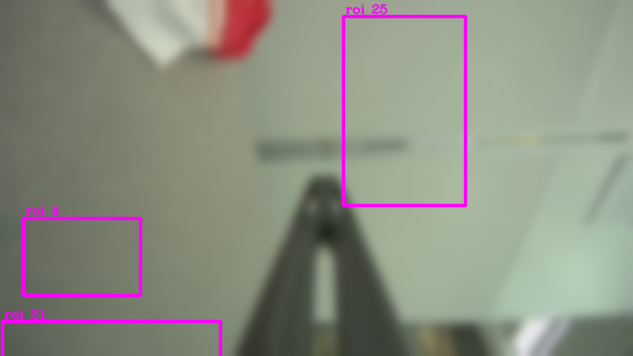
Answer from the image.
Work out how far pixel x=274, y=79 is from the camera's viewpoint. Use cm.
67.6
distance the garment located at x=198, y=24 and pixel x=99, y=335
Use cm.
23.3
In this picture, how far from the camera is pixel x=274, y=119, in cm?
73.3
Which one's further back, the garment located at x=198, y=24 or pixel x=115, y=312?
garment located at x=198, y=24
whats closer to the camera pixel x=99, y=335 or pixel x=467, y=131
pixel x=99, y=335
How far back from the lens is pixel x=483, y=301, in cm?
103.3
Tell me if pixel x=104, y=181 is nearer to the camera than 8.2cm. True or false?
False
